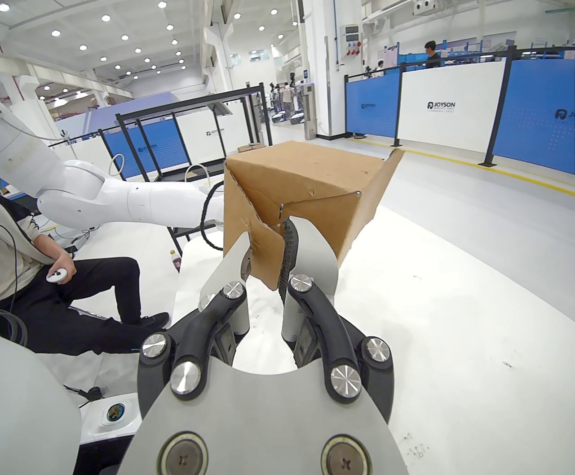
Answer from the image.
Give the depth of the seated person at 40,270 relative to the camera.
The depth of the seated person at 40,270 is 0.72 meters.
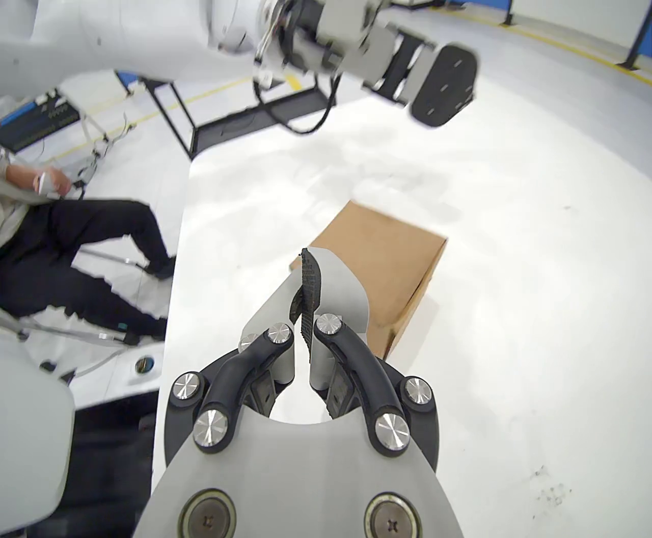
Give the depth of the carton at 392,254 relative to the camera.
The depth of the carton at 392,254 is 0.17 meters.
